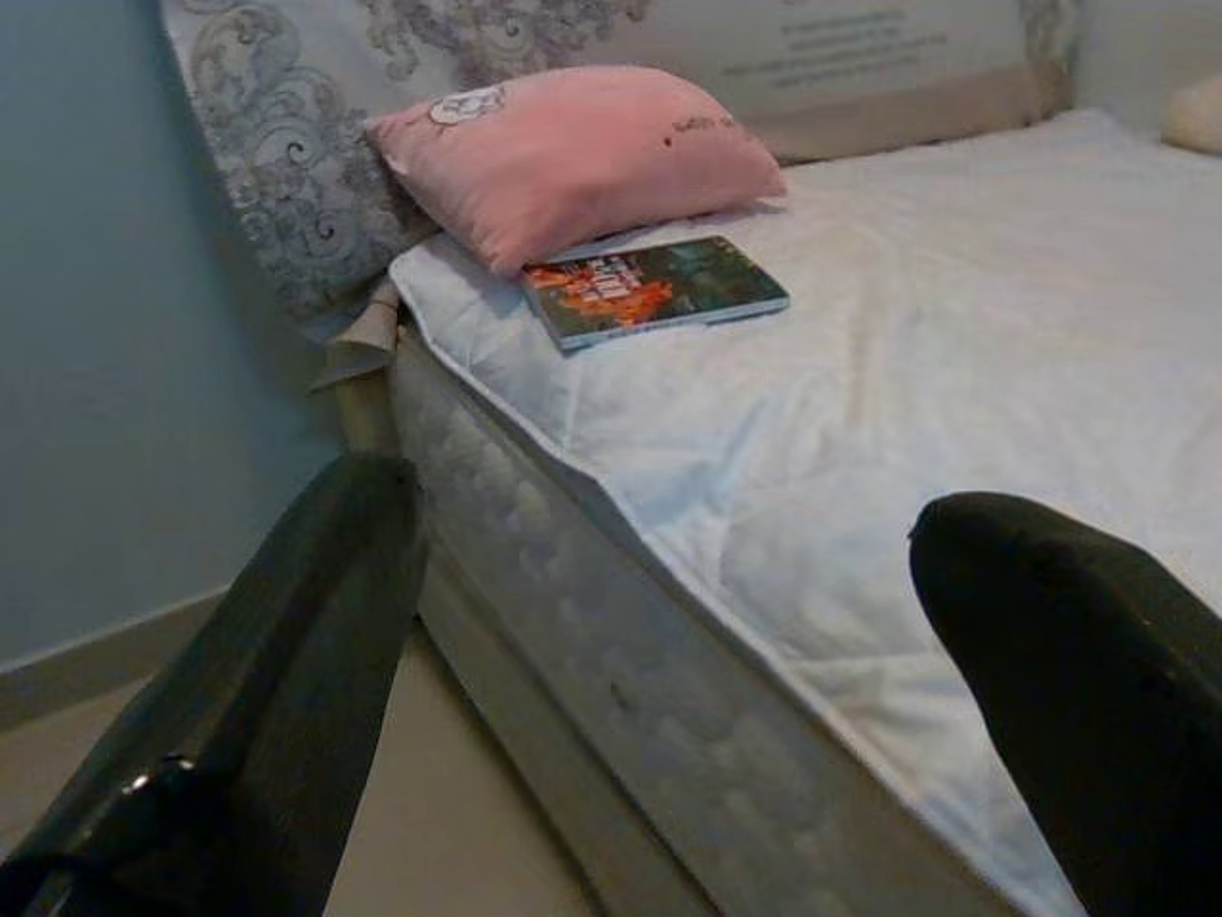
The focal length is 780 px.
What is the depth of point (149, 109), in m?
0.84
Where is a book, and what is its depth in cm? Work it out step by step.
Position in the image: (655, 287)
Edges: (536, 312), (761, 268)
Apparent span = sqrt((761 - 536)^2 + (312 - 268)^2) = 229 px
Physical span ≈ 20.1 cm
Depth = focal length * physical span / apparent span = 780 * 20.1 / 229 = 68.5 cm
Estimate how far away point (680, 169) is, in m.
0.78
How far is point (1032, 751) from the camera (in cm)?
8.2
